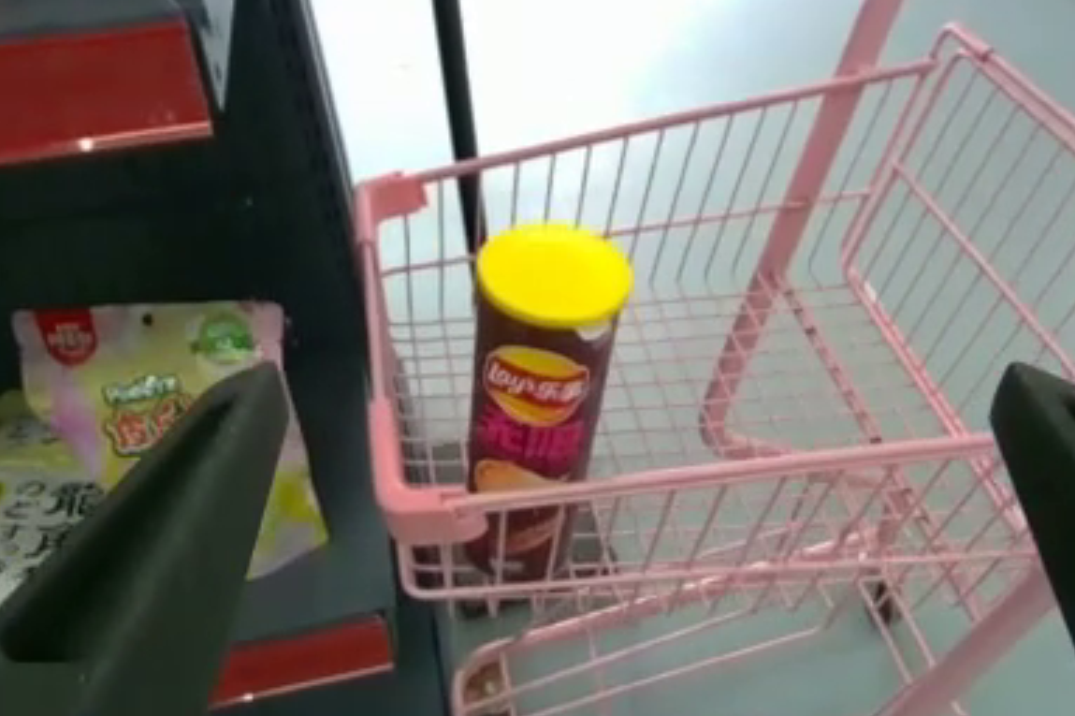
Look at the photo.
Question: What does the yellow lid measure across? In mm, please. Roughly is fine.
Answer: Approx. 67 mm.

